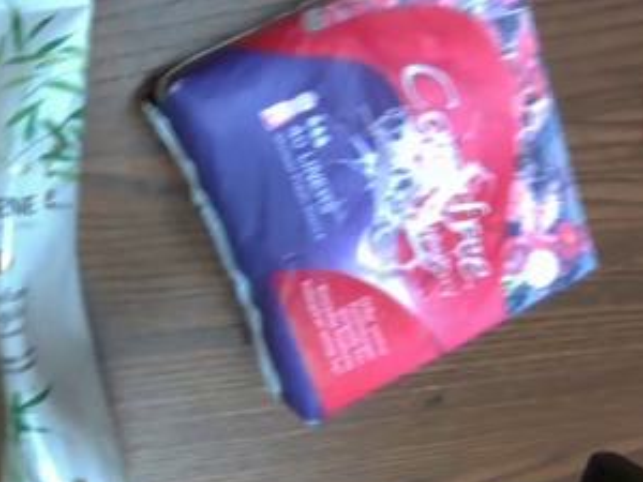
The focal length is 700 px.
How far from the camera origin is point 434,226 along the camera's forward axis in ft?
0.789

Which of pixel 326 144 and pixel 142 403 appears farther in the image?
pixel 142 403

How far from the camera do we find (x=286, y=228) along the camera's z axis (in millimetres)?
225

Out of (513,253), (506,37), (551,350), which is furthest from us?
(551,350)

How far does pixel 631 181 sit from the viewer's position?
340 mm

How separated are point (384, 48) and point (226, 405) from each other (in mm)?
162

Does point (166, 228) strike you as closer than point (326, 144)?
No

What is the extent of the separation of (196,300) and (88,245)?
50 millimetres

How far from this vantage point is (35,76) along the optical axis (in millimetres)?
205

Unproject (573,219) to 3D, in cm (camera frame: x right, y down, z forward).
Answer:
(8.6, -0.7, 26.3)

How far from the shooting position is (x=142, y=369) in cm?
27.9

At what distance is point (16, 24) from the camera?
0.681 ft

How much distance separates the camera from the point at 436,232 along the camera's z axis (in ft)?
0.793

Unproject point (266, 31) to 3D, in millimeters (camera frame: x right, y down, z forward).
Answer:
(-18, -66, 218)

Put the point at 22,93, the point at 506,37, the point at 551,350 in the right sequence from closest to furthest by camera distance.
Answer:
the point at 22,93
the point at 506,37
the point at 551,350

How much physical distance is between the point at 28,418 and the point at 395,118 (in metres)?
0.150

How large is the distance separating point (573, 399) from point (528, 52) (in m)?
0.190

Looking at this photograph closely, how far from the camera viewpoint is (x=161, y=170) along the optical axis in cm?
26.3

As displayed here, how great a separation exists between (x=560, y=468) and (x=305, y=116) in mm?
246

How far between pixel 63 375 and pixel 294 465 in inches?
5.10

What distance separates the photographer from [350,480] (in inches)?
12.91

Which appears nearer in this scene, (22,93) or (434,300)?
(22,93)

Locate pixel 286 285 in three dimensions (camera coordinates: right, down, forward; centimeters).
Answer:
(-1.2, 1.5, 23.1)
